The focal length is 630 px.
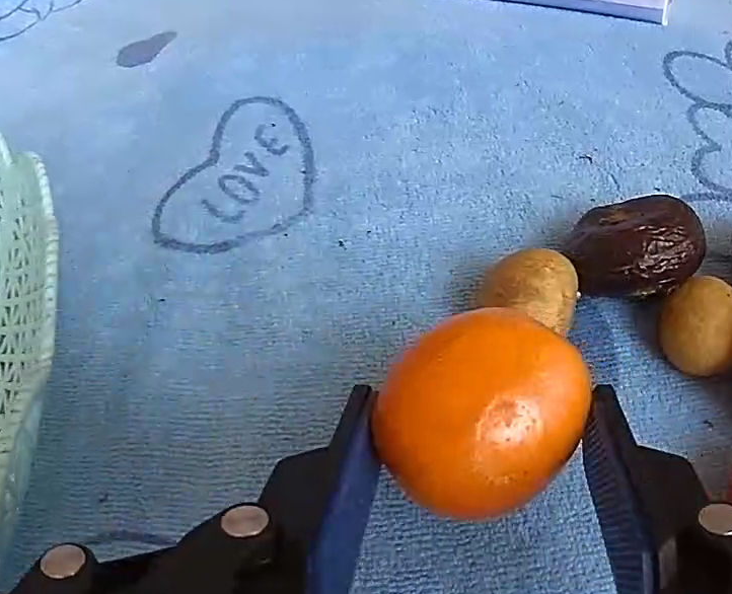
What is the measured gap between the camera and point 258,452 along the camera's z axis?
0.152 meters

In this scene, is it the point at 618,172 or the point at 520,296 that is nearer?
the point at 520,296

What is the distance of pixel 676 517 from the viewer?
0.073m

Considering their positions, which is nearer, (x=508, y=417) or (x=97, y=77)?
(x=508, y=417)

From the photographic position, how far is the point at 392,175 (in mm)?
210

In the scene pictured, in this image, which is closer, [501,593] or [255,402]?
[501,593]

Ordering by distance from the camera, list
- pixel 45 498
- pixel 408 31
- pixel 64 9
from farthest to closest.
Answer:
pixel 64 9 > pixel 408 31 > pixel 45 498

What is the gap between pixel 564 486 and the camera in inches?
5.45

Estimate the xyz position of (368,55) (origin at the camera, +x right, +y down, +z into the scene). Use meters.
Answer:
(-0.001, -0.105, 0.260)

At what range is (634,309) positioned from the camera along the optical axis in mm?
168

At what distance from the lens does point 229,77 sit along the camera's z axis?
258 mm

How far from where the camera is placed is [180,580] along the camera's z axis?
70mm

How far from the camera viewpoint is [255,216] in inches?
8.04

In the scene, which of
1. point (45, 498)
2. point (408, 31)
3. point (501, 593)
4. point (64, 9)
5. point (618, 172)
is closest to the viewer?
point (501, 593)

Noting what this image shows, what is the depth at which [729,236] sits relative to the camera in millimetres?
179

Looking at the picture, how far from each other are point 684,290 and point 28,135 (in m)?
0.268

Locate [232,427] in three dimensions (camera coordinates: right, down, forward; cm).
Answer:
(-3.5, 3.4, 15.7)

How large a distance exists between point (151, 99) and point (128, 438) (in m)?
0.159

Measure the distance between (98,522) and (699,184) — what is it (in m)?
0.215

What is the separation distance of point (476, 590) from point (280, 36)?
250mm

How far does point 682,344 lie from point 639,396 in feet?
0.060

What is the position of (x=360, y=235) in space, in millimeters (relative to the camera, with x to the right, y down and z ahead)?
(-2, -19, 196)
